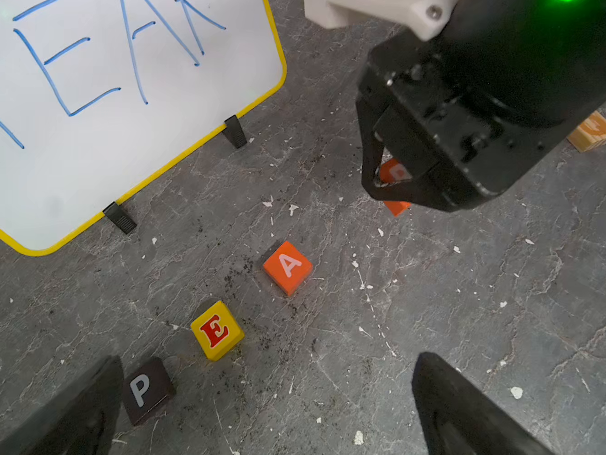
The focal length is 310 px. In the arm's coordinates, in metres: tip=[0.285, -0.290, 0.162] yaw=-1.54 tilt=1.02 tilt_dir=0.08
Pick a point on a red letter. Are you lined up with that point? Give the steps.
Red letter: pixel (211, 330)
Spot straight below the gripper: (287, 390)
Gap right in the picture ≈ -0.054 m
Gap up in the picture ≈ 0.037 m
Picture right, in the arm's axes = (cos(yaw), sin(yaw)) = (cos(-1.54), sin(-1.54)) = (0.031, -1.000)
Picture up, in the arm's axes = (-sin(yaw), cos(yaw)) = (1.000, 0.031)
Move = gap right × picture right + gap up × picture up = -0.054 × (0.031, -1.000) + 0.037 × (1.000, 0.031) = (0.035, 0.055) m
Target = tip + move = (0.285, -0.290) + (0.035, 0.055) = (0.320, -0.235) m
Distance to move = √(0.035² + 0.055²) = 0.065 m
Lined up (within 0.02 m)? 0.065 ≥ 0.02, so no
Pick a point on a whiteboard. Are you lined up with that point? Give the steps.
Whiteboard: pixel (38, 134)
Spot straight below the gripper: (287, 390)
Gap right in the picture ≈ -0.180 m
Gap up in the picture ≈ 0.159 m
Picture right, in the arm's axes = (cos(yaw), sin(yaw)) = (cos(-1.54), sin(-1.54)) = (0.031, -1.000)
Picture up, in the arm's axes = (-sin(yaw), cos(yaw)) = (1.000, 0.031)
Move = gap right × picture right + gap up × picture up = -0.180 × (0.031, -1.000) + 0.159 × (1.000, 0.031) = (0.153, 0.185) m
Target = tip + move = (0.285, -0.290) + (0.153, 0.185) = (0.438, -0.105) m
Distance to move = √(0.153² + 0.185²) = 0.240 m
Lined up (within 0.02 m)? 0.240 ≥ 0.02, so no
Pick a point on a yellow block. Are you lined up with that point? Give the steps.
Yellow block: pixel (595, 130)
Spot straight below the gripper: (287, 390)
Gap right in the picture ≈ 0.291 m
Gap up in the picture ≈ 0.190 m
Picture right, in the arm's axes = (cos(yaw), sin(yaw)) = (cos(-1.54), sin(-1.54)) = (0.031, -1.000)
Picture up, in the arm's axes = (-sin(yaw), cos(yaw)) = (1.000, 0.031)
Move = gap right × picture right + gap up × picture up = 0.291 × (0.031, -1.000) + 0.190 × (1.000, 0.031) = (0.199, -0.285) m
Target = tip + move = (0.285, -0.290) + (0.199, -0.285) = (0.484, -0.575) m
Distance to move = √(0.199² + (-0.285)²) = 0.348 m
Lined up (within 0.02 m)? 0.348 ≥ 0.02, so no
